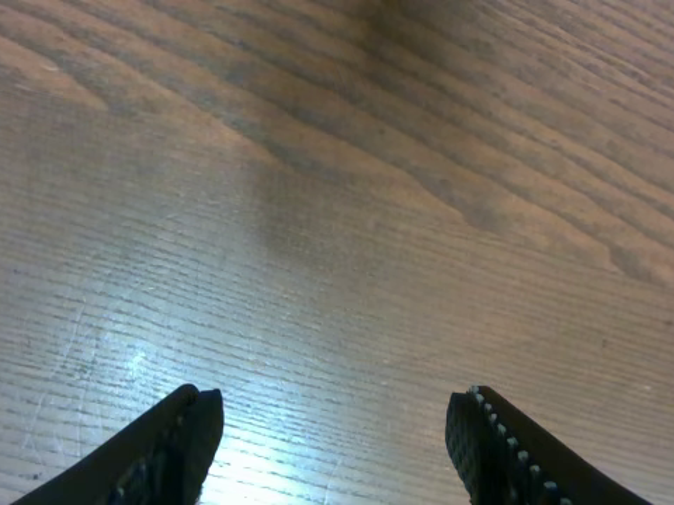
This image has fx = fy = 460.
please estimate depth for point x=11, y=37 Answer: It's 176 millimeters away.
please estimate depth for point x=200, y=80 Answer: It's 188 millimeters away.
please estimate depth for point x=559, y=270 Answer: It's 224 millimeters away.
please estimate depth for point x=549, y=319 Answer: It's 227 millimeters away.
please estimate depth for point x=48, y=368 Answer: It's 193 millimeters away.
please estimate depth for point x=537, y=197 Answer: It's 218 millimeters away.
